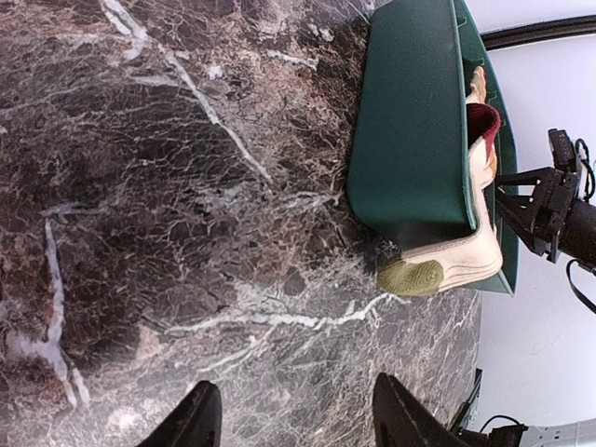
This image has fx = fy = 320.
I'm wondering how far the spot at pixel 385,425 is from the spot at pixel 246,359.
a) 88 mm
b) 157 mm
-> a
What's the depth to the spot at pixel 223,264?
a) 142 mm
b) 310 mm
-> a
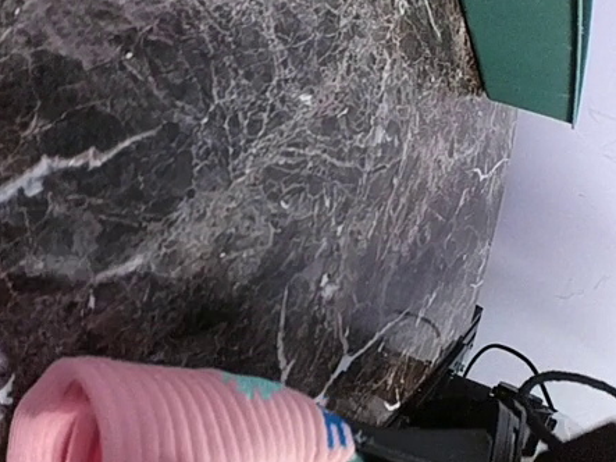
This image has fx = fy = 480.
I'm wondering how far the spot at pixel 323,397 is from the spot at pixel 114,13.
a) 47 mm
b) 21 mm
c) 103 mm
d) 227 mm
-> d
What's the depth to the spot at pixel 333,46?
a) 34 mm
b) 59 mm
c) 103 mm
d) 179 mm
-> d
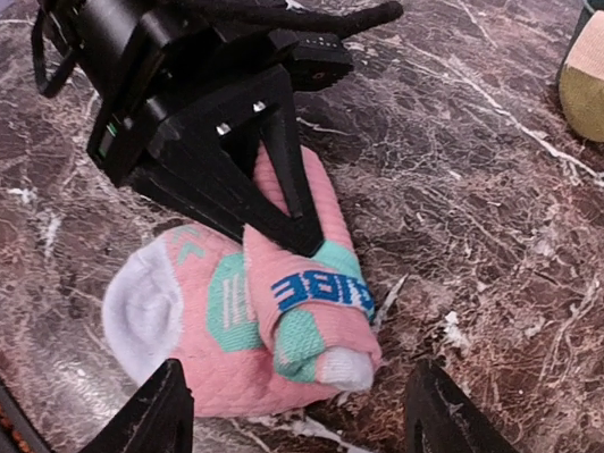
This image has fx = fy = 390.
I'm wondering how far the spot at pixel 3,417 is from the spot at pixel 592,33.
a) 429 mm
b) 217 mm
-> a
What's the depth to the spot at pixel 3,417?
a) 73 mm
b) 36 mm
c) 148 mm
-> c
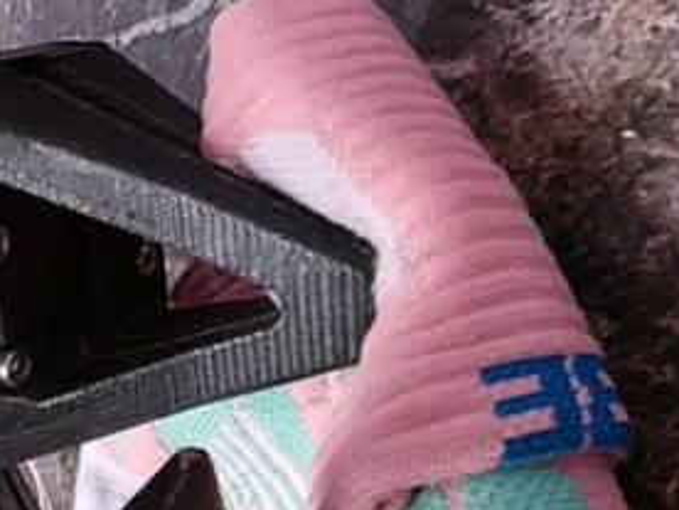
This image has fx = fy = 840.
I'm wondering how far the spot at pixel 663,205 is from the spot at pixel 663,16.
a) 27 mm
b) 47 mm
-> a
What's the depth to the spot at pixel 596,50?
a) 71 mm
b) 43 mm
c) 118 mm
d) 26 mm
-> c
